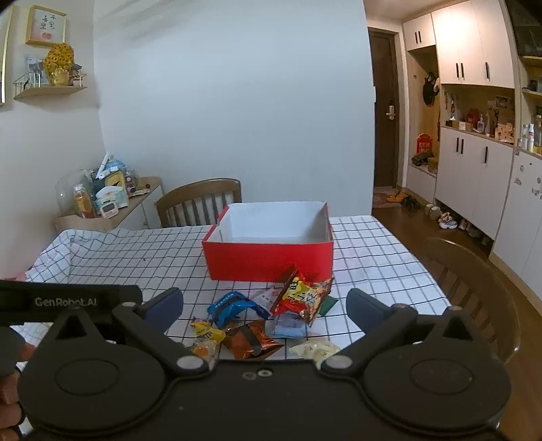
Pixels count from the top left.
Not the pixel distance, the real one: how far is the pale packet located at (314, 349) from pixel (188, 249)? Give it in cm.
49.8

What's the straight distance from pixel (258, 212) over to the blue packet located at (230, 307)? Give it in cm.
32.9

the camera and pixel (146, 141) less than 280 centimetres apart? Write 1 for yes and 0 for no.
1

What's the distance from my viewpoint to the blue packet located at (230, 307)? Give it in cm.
45.3

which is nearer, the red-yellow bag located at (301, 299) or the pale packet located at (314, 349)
pale packet

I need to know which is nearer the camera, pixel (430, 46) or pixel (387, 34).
pixel (430, 46)

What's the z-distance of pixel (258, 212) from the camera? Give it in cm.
71.3

